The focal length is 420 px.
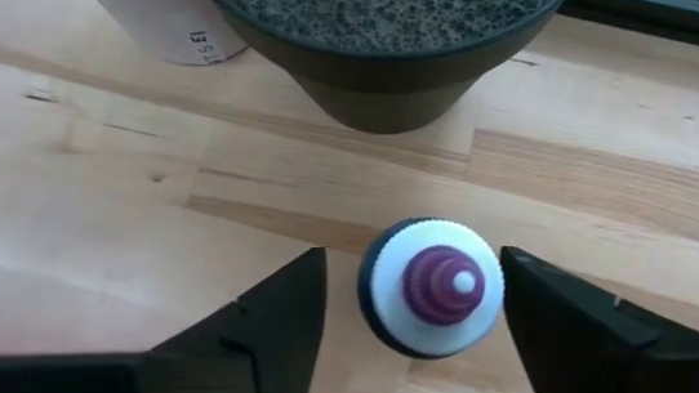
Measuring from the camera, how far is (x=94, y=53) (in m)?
0.212

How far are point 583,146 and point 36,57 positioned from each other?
26.6 centimetres

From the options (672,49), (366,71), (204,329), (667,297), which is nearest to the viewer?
(204,329)

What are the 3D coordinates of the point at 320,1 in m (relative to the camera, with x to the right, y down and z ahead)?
(-0.008, -0.053, 0.115)

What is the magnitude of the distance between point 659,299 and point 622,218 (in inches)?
1.47

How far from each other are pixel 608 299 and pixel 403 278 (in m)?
0.037

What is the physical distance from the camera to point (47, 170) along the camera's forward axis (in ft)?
0.655

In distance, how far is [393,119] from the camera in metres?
0.161

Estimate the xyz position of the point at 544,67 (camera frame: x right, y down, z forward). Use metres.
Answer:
(0.095, -0.062, 0.195)

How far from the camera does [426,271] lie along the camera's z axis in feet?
0.255

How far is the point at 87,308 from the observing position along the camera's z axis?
0.184 metres

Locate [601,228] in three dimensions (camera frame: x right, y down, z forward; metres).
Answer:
(0.112, 0.014, 0.177)

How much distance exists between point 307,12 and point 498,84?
4.52 inches

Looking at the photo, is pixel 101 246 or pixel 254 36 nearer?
pixel 254 36

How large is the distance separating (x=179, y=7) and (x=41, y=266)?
12.6 cm

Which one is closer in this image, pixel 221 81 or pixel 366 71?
pixel 366 71

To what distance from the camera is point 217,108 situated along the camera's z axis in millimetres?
201

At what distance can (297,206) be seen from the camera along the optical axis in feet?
0.620

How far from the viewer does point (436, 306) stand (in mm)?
76

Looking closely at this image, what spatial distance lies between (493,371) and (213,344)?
0.460 ft

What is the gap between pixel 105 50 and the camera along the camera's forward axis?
212mm

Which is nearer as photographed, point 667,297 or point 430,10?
point 430,10

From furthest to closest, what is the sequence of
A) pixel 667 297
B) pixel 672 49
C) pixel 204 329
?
pixel 672 49 → pixel 667 297 → pixel 204 329
